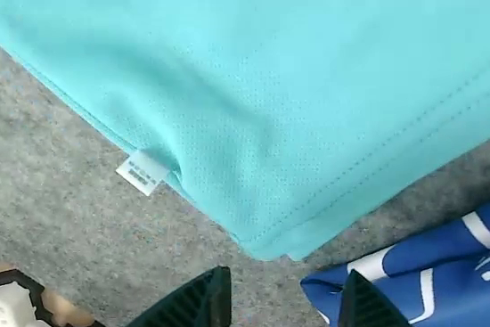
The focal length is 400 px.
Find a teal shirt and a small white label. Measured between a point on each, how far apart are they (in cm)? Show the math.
Teal shirt: pixel (289, 115), depth ~ 14.3 cm
Small white label: pixel (139, 169), depth ~ 16.2 cm
Gap across the image ~ 6.2 cm
Depth gap = 16.2 - 14.3 = 1.9 cm
Straight-line distance = sqrt(gap across the image**2 + depth gap**2) = sqrt(6.2**2 + 1.9**2) = 6.5 cm
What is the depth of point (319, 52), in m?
0.130
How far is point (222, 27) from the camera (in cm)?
13.2
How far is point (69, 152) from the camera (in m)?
0.173
